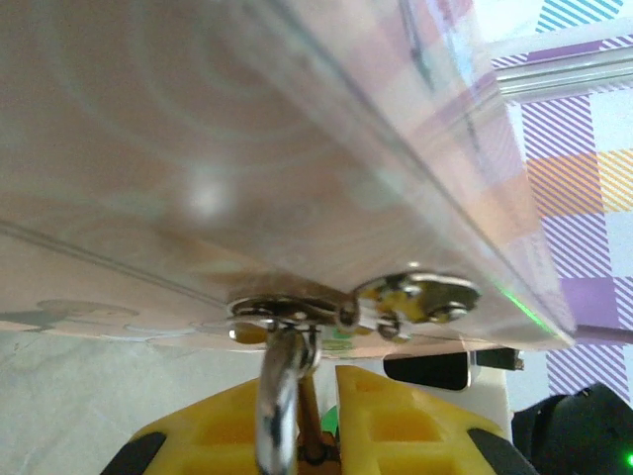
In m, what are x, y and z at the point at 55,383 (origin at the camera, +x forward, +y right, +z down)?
(0.132, -0.088, 0.050)

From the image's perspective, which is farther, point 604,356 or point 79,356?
point 604,356

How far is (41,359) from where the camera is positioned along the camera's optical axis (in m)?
0.128

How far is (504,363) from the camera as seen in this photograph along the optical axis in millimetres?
172

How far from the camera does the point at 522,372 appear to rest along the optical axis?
52.6 cm

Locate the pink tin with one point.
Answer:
(247, 148)

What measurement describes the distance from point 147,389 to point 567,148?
62.1 centimetres

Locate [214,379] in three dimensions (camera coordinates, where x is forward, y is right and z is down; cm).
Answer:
(22.2, -5.5, 8.1)

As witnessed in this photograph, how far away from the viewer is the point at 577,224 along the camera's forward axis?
536 mm

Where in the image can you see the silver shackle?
(278, 396)

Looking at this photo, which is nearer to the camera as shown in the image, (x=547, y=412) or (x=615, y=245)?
(x=547, y=412)

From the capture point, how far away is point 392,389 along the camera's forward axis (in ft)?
0.246

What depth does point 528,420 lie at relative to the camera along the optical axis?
225 mm

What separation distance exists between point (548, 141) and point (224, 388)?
1.885 ft

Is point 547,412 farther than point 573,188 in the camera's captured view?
No

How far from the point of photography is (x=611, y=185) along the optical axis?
1.741 ft

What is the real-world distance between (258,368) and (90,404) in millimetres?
140

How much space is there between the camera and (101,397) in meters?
0.149

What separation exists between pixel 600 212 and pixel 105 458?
0.623m
